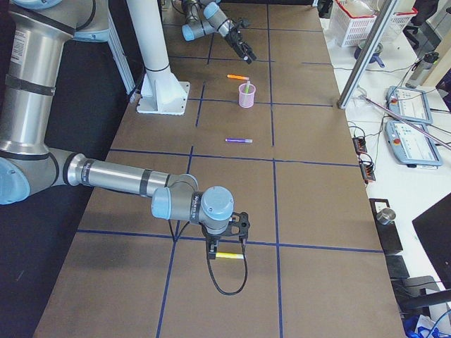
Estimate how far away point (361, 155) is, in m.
1.369
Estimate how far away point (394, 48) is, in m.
1.966
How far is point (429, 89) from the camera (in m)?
1.692
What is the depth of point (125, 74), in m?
1.343
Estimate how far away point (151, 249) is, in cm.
99.7
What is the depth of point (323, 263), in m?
0.964
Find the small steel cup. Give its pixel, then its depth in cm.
(385, 217), 107.6 cm
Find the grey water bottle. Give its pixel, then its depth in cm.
(416, 74), 161.7 cm
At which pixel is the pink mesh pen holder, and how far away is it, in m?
(246, 96), 1.408 m
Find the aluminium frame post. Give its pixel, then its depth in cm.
(384, 13), 102.6 cm
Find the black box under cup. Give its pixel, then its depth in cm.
(389, 235), 106.5 cm
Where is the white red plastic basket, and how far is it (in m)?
(352, 22), 1.803 m
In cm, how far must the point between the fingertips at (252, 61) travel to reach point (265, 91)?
28.2
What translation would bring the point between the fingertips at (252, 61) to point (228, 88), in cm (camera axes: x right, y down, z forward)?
-11.3, 5.0, 27.3
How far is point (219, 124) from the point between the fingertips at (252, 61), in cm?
35.0
